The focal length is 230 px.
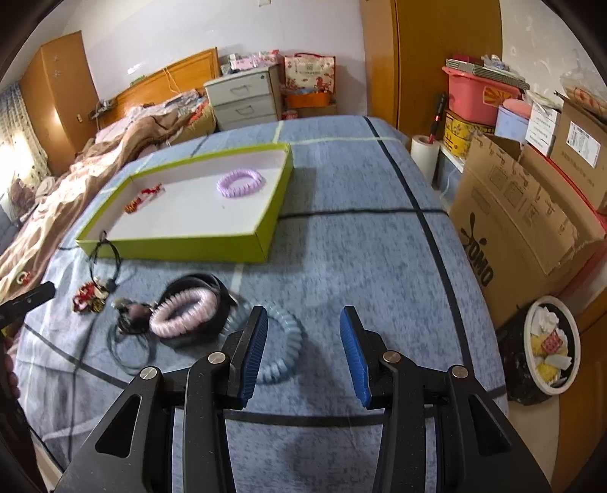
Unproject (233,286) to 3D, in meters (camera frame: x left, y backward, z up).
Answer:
(0.051, -0.169, -0.024)

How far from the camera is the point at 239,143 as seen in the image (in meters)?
0.347

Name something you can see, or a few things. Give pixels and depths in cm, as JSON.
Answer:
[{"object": "pale blue coil", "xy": [283, 343], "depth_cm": 13.6}, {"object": "purple coil", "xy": [240, 182], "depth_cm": 25.9}]

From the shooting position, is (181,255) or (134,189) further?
(134,189)

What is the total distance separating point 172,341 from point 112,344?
8.4 centimetres

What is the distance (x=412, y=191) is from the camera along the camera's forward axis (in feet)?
0.699

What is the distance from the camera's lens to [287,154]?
0.741 feet

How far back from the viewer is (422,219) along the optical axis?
186 mm

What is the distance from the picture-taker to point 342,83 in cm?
136.4

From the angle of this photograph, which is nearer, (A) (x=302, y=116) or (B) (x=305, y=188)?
(B) (x=305, y=188)

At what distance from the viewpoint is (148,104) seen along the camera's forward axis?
132.8cm

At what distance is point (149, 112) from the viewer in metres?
1.216

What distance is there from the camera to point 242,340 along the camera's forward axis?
88 millimetres

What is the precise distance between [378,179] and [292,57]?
60.47 inches

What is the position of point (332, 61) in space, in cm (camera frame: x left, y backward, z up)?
(-20.2, -113.5, 127.4)

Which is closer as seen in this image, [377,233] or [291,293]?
[291,293]

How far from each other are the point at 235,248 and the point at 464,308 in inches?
6.66

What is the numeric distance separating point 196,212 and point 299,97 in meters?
1.470
